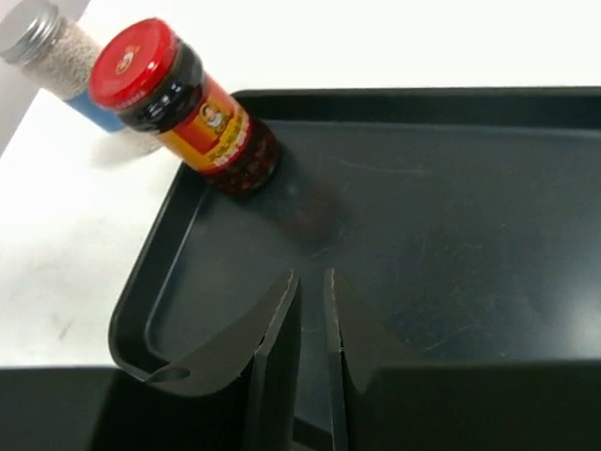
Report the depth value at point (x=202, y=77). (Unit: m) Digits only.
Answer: 0.309
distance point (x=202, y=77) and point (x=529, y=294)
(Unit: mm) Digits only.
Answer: 236
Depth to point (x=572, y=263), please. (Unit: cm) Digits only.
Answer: 25.0
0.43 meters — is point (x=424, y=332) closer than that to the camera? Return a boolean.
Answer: true
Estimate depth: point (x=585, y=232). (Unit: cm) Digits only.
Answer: 25.3
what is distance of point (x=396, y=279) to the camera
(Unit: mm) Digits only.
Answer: 297
